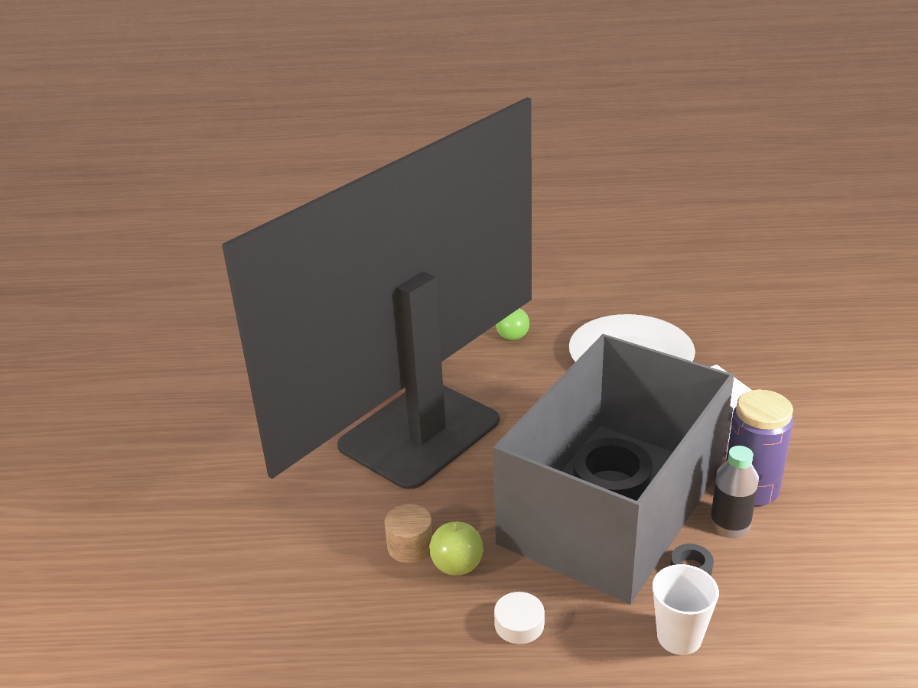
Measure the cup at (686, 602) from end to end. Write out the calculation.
True size ≈ 10.2 cm
Edges: (683, 564), (691, 653)
Size in the image = √((691 − 683)² + (653 − 564)²) = 89 px
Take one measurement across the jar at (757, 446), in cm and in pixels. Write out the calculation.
True size ≈ 7.6 cm
Edges: (729, 441), (787, 452)
Size in the image = √((787 − 729)² + (452 − 441)²) = 59 px
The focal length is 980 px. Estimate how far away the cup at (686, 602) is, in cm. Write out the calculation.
Distance from the camera = focal length × true size ÷ size in the image = 980 × 10.2 ÷ 89 = 112.3 cm
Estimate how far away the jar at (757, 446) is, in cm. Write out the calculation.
Distance from the camera = focal length × true size ÷ size in the image = 980 × 7.6 ÷ 59 = 126.2 cm
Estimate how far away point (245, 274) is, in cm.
114.0
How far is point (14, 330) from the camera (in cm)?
183.4
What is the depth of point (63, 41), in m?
3.37
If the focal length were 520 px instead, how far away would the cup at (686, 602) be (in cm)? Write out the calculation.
Distance from the camera = focal length × true size ÷ size in the image = 520 × 10.2 ÷ 89 = 59.6 cm
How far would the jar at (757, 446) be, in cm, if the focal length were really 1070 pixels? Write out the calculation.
Distance from the camera = focal length × true size ÷ size in the image = 1070 × 7.6 ÷ 59 = 137.8 cm
